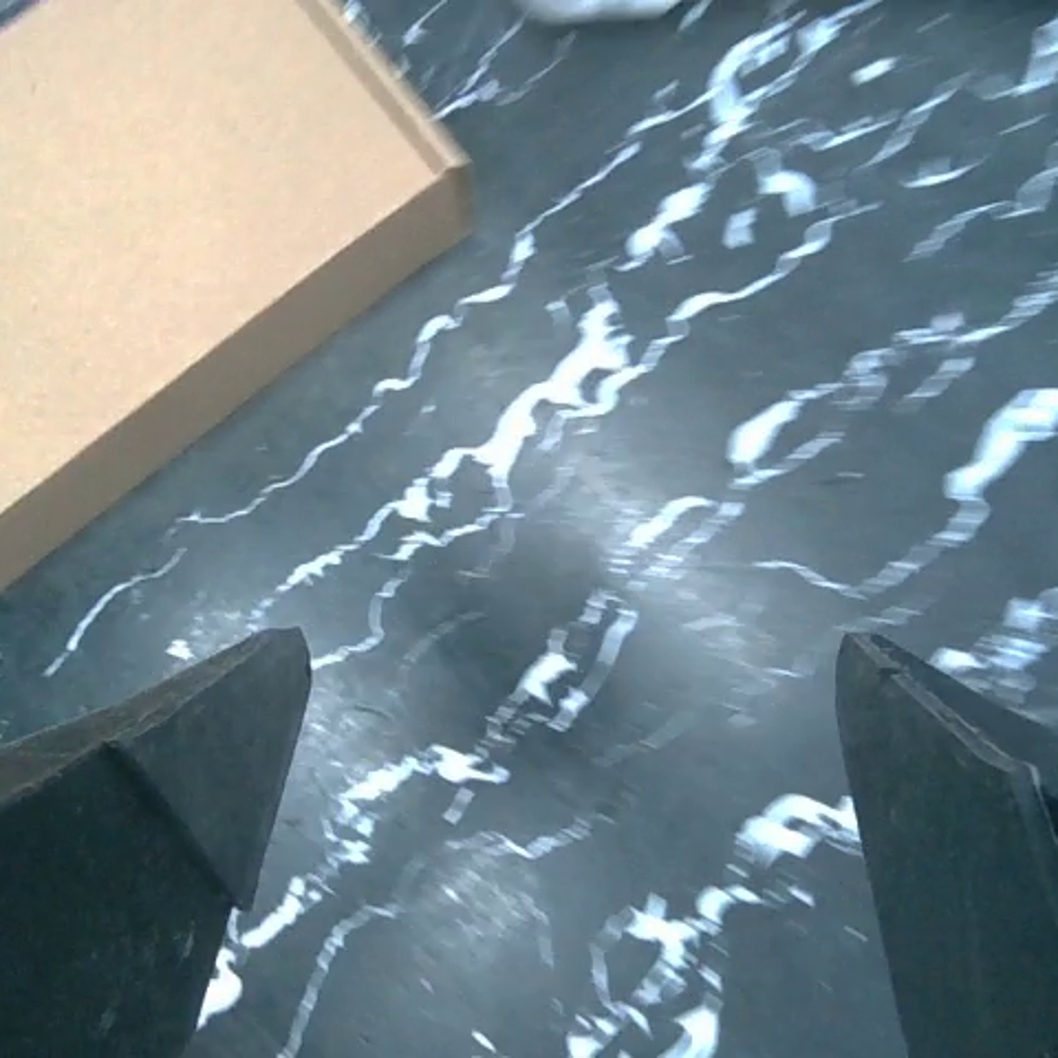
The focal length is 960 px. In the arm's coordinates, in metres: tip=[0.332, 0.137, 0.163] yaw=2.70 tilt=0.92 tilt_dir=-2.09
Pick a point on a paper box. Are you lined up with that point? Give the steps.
Paper box: pixel (56, 289)
Where the gripper would land if it went straight down: (536, 615)
Gap right in the image ≈ -0.118 m
Gap up in the image ≈ 0.083 m
Image right, in the arm's axes = (cos(yaw), sin(yaw)) = (cos(2.70), sin(2.70)) = (-0.904, 0.427)
Image up, in the arm's axes = (-sin(yaw), cos(yaw)) = (-0.427, -0.904)
Move = gap right * image right + gap up * image up = -0.118 * (-0.904, 0.427) + 0.083 * (-0.427, -0.904) = (0.071, -0.125) m
Target = tip + move = (0.332, 0.137) + (0.071, -0.125) = (0.403, 0.012) m
Length of the move = sqrt(0.071^2 + (-0.125)^2) = 0.144 m
Lined up (within 0.02 m)? 0.144 >= 0.02, so no
